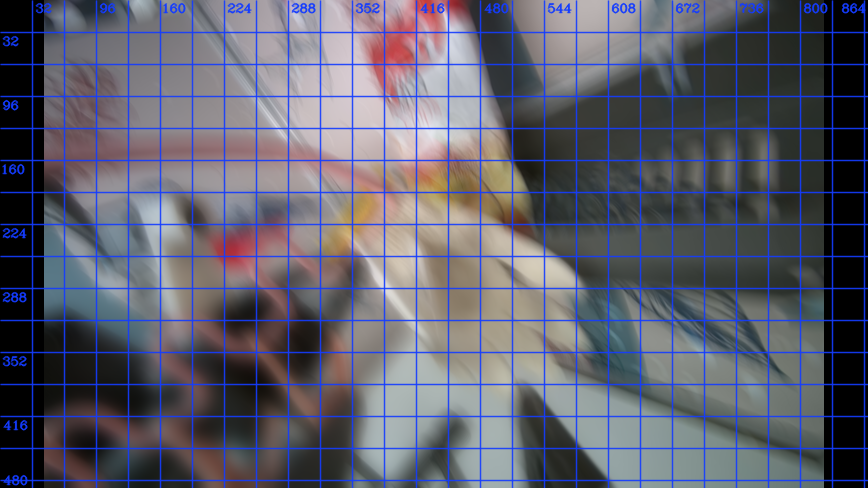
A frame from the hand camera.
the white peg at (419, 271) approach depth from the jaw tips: 90 mm.
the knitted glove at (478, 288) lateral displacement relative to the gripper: 30 mm right.
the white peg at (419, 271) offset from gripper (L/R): 11 mm left.
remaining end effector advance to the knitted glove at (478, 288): 105 mm.
